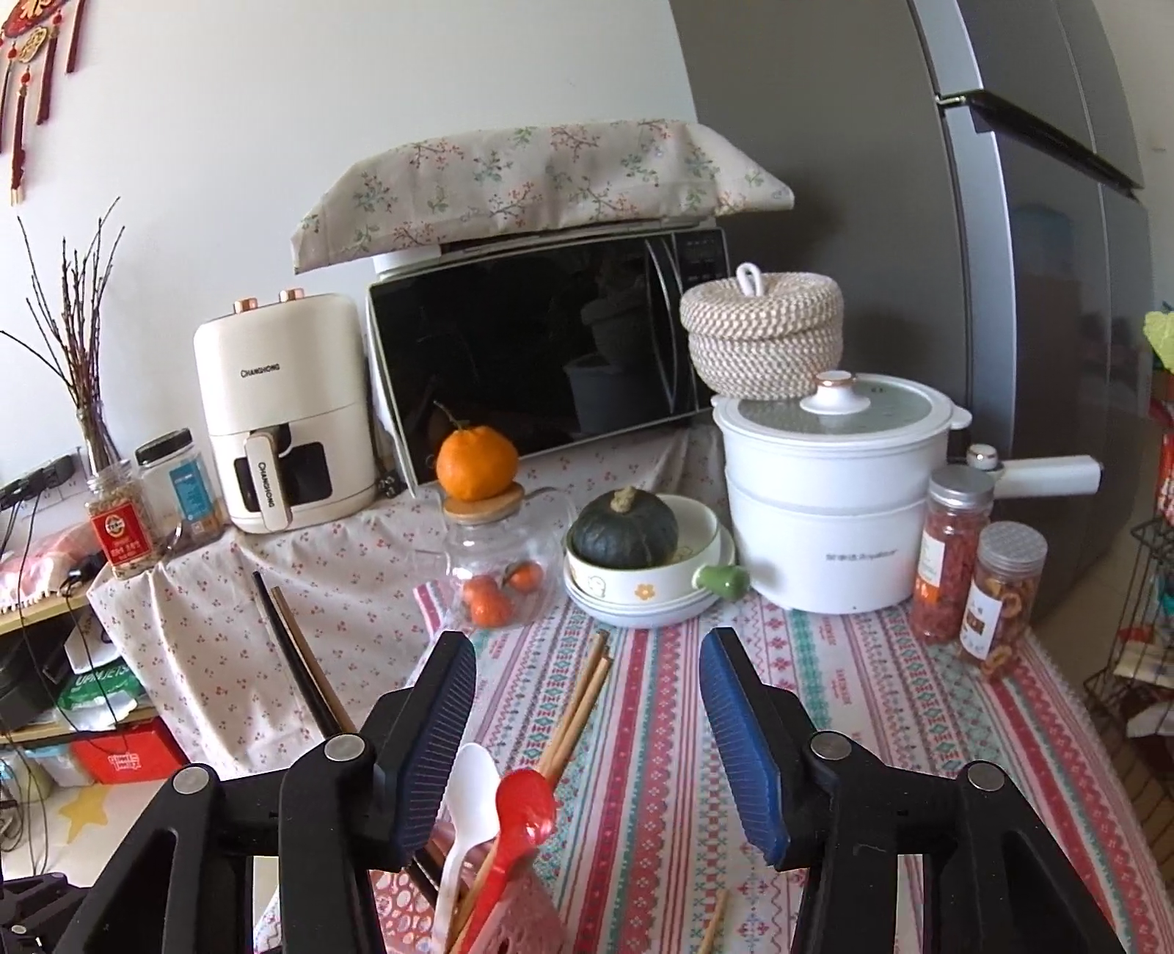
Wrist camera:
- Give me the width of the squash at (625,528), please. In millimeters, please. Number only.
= 100
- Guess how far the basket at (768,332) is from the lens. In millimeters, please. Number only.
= 451
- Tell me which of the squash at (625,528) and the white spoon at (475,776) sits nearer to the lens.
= white spoon
